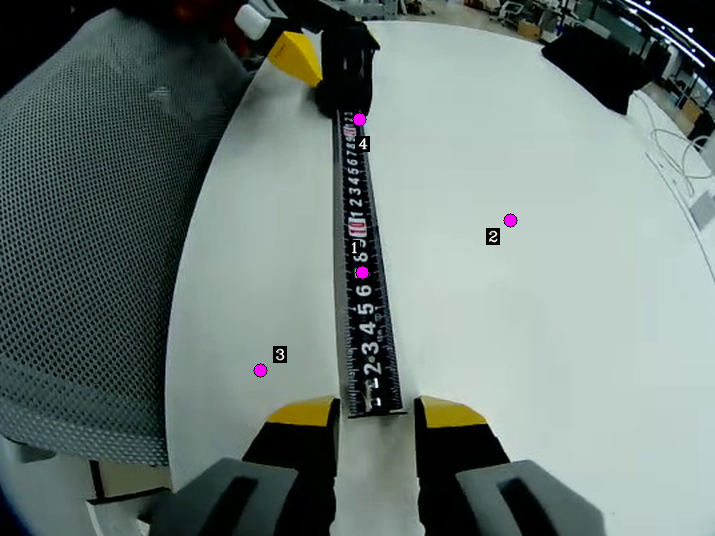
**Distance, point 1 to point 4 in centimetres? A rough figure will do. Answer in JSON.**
{"answer_cm": 14}

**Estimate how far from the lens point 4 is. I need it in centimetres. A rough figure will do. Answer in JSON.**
{"answer_cm": 22}

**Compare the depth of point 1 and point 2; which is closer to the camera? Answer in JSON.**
{"answer": "point 1"}

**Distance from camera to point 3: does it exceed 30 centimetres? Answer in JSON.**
{"answer": false}

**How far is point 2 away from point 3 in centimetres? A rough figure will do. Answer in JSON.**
{"answer_cm": 19}

